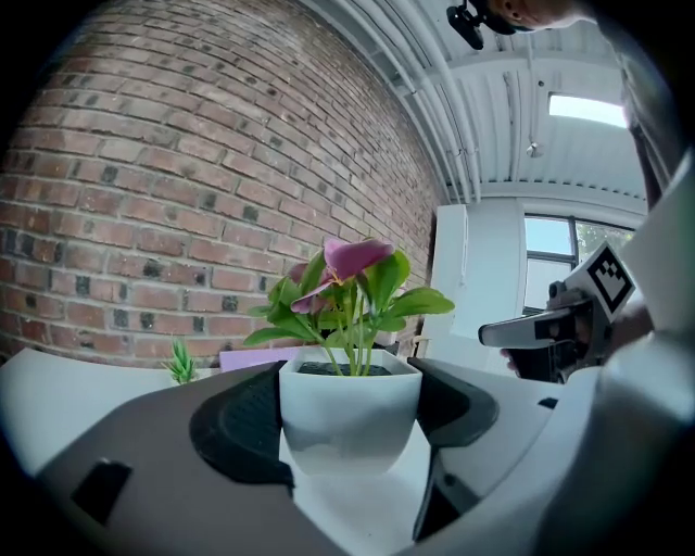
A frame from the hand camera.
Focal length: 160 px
Check if the small white square pot near [350, 405] is closer to camera than pixel [451, 332].
Answer:
Yes
Check if pixel [226, 325] is closer to camera than pixel [289, 404].
Answer:
No
Check if pixel [344, 180] is closer to camera than pixel [494, 286].
Answer:
Yes
